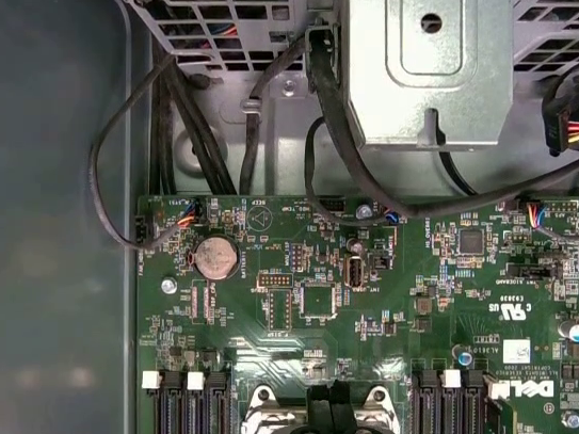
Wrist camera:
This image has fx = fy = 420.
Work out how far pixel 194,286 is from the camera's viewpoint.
21 centimetres
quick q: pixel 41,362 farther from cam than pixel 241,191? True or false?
false
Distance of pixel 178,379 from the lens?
19 centimetres
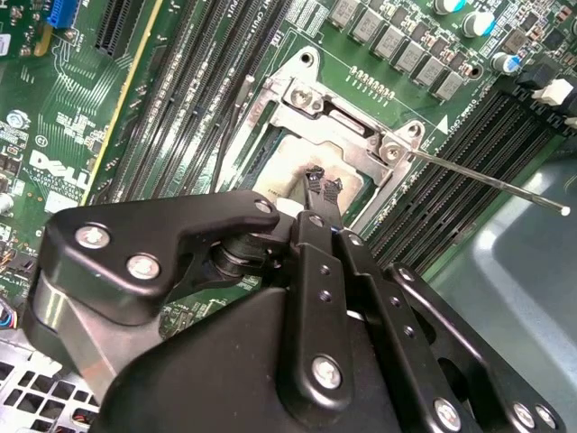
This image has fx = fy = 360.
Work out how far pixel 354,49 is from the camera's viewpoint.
14 centimetres
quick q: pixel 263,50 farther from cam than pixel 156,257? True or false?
true
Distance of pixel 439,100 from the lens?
15 centimetres
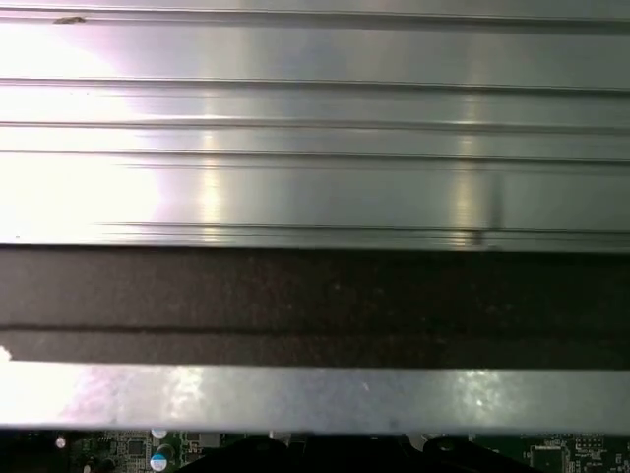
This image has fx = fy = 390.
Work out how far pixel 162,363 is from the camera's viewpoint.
4 centimetres
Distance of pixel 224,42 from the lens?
22 centimetres
